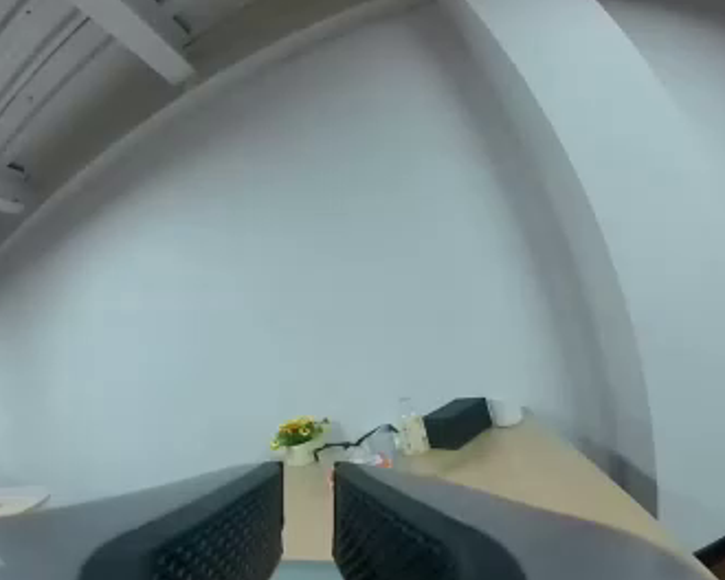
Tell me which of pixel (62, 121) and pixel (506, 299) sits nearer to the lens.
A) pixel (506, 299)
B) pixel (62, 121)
A

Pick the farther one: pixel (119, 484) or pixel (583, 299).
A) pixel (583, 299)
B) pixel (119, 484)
B

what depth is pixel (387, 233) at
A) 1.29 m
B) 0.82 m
A

